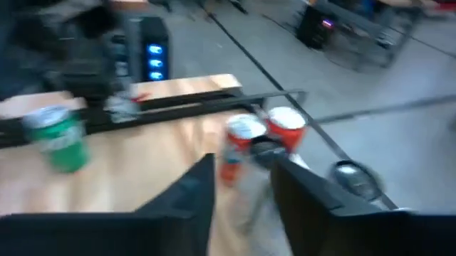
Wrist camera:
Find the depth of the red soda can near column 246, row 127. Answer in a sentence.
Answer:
The red soda can near column 246, row 127 is at a depth of 33.7cm.
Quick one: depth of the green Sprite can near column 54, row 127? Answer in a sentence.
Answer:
The range from the camera to the green Sprite can near column 54, row 127 is 37.0cm.
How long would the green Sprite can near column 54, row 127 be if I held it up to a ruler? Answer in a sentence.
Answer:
The longest visible dimension of the green Sprite can near column 54, row 127 is 12.5cm.
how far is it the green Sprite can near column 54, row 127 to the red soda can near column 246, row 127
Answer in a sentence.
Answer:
The direct distance between the green Sprite can near column 54, row 127 and the red soda can near column 246, row 127 works out to 30.8cm.
